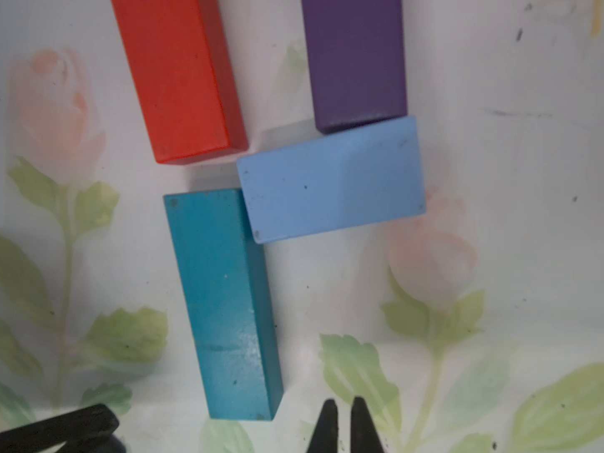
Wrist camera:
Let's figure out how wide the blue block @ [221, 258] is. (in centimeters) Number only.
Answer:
3.1
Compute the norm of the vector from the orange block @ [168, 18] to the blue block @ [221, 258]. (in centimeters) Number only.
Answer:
7.2
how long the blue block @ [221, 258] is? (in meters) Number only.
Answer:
0.087
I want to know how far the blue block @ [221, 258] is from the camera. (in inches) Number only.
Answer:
4.1
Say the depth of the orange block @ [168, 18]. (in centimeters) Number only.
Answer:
8.6
